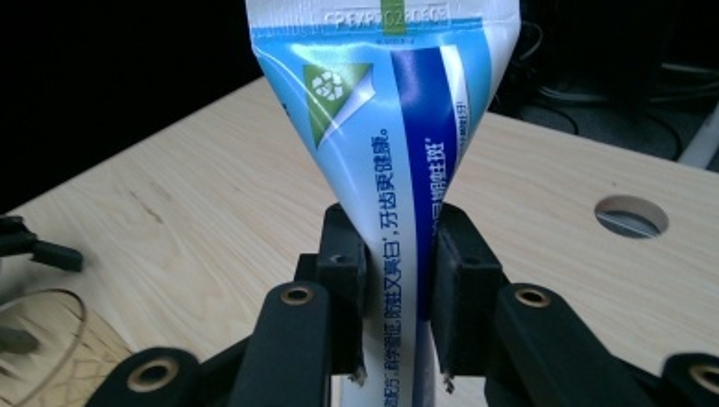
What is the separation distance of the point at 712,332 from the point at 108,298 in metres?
0.45

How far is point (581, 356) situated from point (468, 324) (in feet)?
0.07

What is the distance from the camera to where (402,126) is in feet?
0.26

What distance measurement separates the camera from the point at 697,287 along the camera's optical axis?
266mm

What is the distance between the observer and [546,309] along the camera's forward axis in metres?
0.07

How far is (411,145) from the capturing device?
7.9 cm

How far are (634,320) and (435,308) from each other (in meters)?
0.24

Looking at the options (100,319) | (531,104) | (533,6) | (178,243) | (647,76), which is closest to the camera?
(100,319)

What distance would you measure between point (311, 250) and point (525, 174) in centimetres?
20.7

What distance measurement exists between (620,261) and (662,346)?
0.06 metres

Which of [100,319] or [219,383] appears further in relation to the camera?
[100,319]

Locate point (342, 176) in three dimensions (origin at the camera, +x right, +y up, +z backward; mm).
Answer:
(-3, 5, -81)

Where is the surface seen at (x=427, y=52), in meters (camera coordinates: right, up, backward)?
(0.013, 0.029, -0.077)

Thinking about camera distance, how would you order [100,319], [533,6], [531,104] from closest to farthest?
[100,319]
[533,6]
[531,104]

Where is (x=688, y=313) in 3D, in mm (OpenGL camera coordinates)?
(206, -69, -254)

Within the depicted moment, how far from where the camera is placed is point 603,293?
0.899 feet

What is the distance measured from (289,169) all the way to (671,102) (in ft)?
5.13

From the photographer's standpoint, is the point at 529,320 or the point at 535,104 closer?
the point at 529,320

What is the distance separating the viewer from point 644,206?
1.079 ft

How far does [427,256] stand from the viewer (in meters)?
0.09

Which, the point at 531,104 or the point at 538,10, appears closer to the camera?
the point at 538,10

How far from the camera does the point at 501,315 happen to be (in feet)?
0.22

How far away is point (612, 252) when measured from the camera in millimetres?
296
